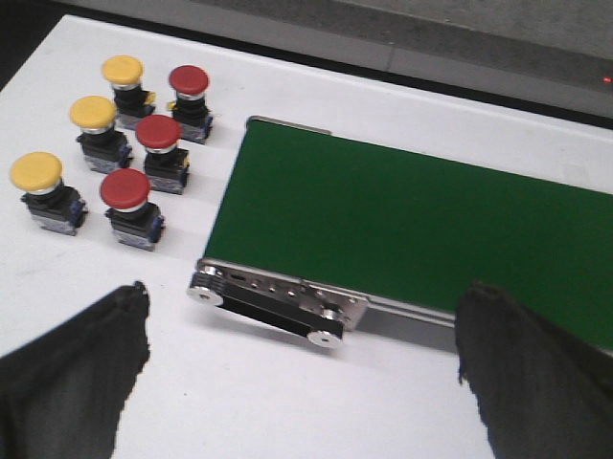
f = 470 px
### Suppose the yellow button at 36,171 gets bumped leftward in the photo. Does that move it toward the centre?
no

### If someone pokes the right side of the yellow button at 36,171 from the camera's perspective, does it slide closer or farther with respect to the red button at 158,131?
farther

